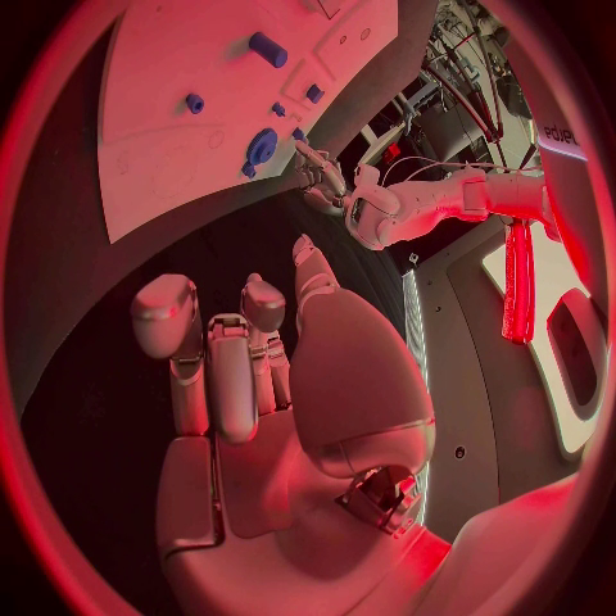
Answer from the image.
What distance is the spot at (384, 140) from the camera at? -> The camera is 114.8 cm from the spot at (384, 140).
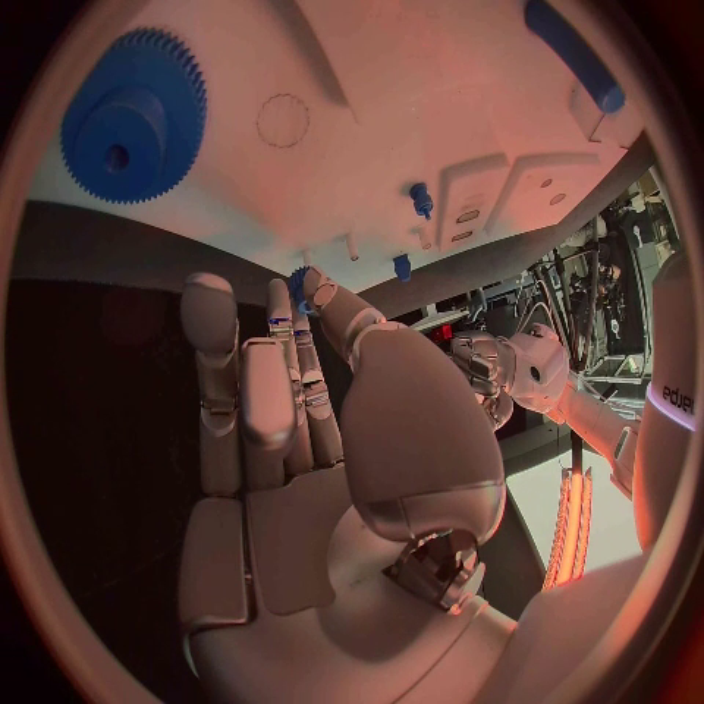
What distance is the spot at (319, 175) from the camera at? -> The camera is 9.8 cm from the spot at (319, 175).
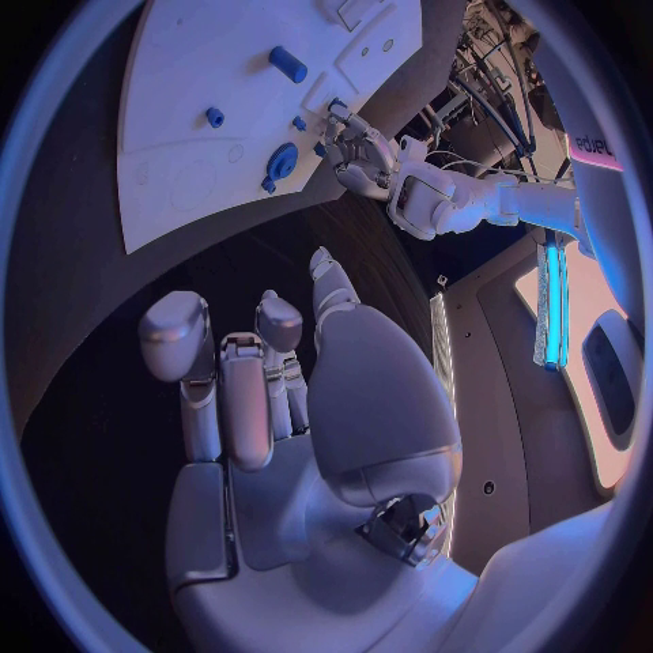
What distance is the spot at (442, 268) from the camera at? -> The camera is 235.0 cm from the spot at (442, 268).
